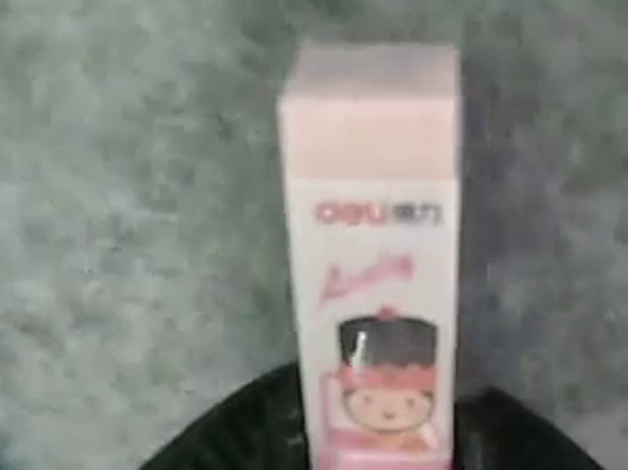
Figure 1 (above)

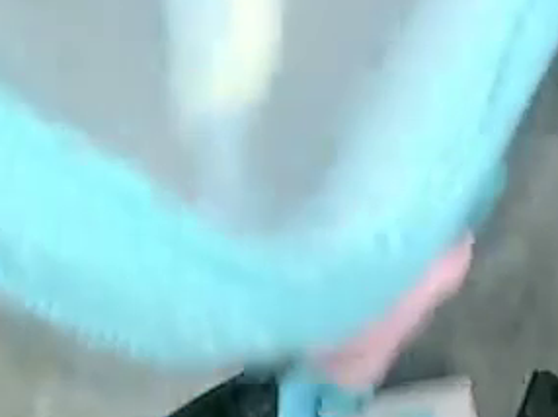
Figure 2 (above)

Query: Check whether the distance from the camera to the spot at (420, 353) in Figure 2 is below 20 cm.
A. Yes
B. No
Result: A
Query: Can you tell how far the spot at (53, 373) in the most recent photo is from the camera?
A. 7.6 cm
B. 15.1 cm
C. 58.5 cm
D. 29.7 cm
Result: B
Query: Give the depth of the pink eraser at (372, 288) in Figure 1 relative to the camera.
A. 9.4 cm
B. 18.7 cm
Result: A
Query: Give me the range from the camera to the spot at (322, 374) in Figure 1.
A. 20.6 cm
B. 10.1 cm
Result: B
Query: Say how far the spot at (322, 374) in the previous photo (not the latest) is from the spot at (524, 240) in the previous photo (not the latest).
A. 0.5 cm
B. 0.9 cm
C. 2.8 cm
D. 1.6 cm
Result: C
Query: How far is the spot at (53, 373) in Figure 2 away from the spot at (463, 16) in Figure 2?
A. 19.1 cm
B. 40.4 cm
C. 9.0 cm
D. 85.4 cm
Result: C
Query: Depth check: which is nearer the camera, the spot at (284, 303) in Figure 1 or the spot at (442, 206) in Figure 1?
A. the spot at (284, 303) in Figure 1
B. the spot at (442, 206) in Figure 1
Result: B
